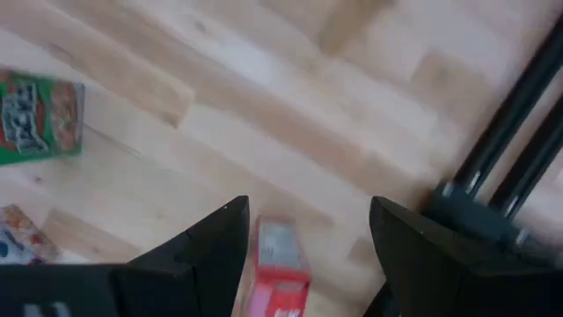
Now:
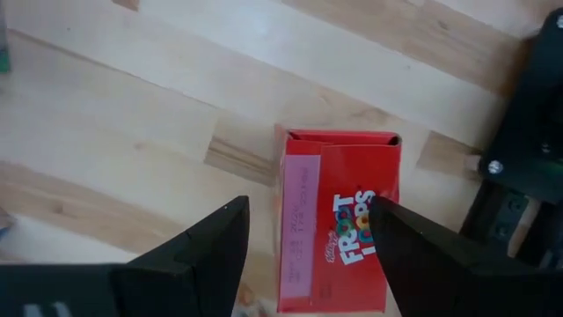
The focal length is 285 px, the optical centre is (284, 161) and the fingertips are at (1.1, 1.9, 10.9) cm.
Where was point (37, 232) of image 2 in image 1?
[73, 260]
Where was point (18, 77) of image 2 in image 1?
[85, 157]
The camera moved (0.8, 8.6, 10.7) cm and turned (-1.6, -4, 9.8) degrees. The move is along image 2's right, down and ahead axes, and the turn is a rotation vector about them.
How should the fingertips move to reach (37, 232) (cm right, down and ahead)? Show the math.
Same point in image 1: (73, 260)
Lens distortion: small
Corrected for the turn = (73, 260) rotated by (1.6, 4, -9.8) degrees = (122, 278)
Shift in x = 122 - 37 = 85 px
Pixels from centre = 122 - 284 = -162 px
Depth = (focal length × move right - pixels from centre × move ahead) / shift = (285 × 0.8 - (-162) × 10.7) / 85 = (228 - (-1733.4)) / 85 = 1961.4 / 85 = 23.1 cm
Right of the camera ≈ -20.3 cm
Down from the camera ≈ 5.9 cm
Offset = (right, down, depth) - fingertips = (-20.3, 5.9, 23.1) - (1.1, 1.9, 10.9) = (-21.4, 4.0, 12.2) cm
Between the fingers? no
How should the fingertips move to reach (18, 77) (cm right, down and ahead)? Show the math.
Same point in image 1: (85, 157)
Lens distortion: small
Corrected for the turn = (85, 157) rotated by (1.6, 4, -9.8) degrees = (115, 180)
Shift in y = 180 - 77 = 103 px
Pixels from centre = 180 - 161 = 19 px
Depth = (focal length × move down - pixels from centre × move ahead) / shift = (285 × 8.6 - 19 × 10.7) / 103 = (2451 - 203.3) / 103 = 2247.7 / 103 = 21.8 cm
Right of the camera ≈ -20.6 cm
Down from the camera ≈ -6.5 cm
Offset = (right, down, depth) - fingertips = (-20.6, -6.5, 21.8) - (1.1, 1.9, 10.9) = (-21.7, -8.4, 10.9) cm
Between the fingers? no
